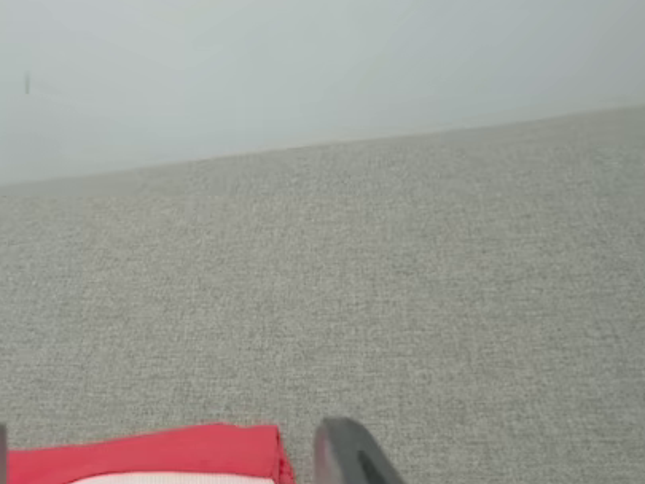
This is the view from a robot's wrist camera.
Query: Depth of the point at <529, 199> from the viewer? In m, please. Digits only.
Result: 0.350
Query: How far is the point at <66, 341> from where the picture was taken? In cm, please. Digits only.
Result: 29.0
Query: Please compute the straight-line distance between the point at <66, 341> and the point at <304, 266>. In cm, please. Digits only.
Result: 9.9
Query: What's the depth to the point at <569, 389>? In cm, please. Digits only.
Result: 25.2
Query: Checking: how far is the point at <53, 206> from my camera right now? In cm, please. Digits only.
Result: 40.4
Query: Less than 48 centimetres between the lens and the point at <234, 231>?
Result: Yes
